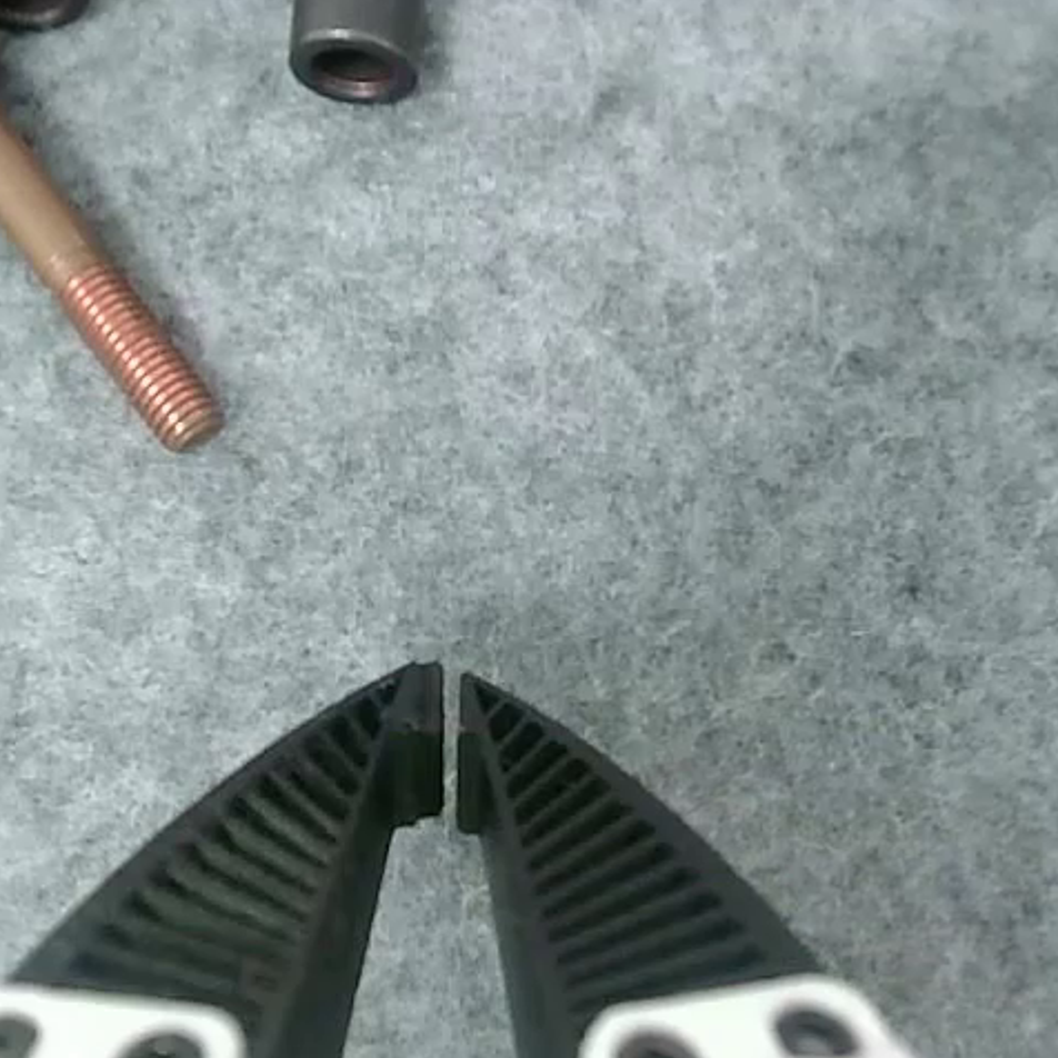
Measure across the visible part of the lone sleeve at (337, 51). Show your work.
Physical size ≈ 1.6 cm
Opposite edges: (290, 51), (407, 51)
Size in pixels = 407 - 290 = 117 px
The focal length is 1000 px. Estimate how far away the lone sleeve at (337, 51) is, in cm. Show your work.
Depth = focal length × physical size / size in pixels = 1000 × 1.6 / 117 = 13.7 cm
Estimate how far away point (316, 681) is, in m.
0.140
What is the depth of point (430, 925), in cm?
13.6
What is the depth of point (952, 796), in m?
0.138
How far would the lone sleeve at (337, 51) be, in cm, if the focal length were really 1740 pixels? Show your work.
Depth = focal length × physical size / size in pixels = 1740 × 1.6 / 117 = 23.8 cm
